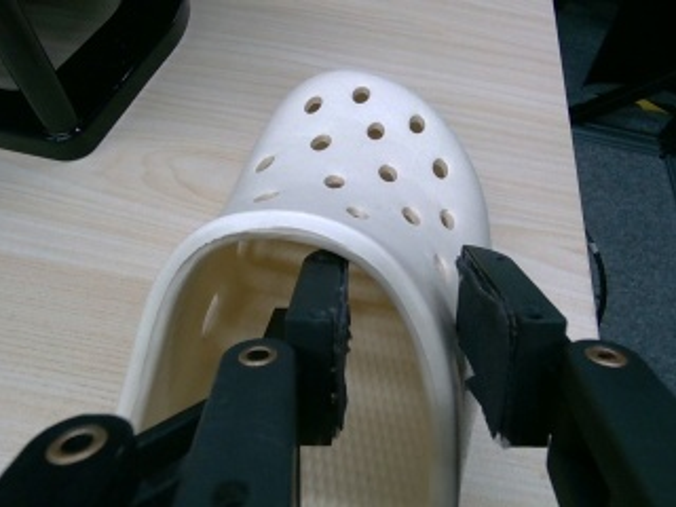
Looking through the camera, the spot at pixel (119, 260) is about two hundred five millimetres away.
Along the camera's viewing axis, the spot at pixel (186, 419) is seventy millimetres out.
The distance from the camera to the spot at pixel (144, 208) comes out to two hundred twenty-one millimetres.
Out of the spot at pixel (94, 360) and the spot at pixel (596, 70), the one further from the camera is the spot at pixel (596, 70).
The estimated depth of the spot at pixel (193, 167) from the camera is two hundred thirty-seven millimetres.
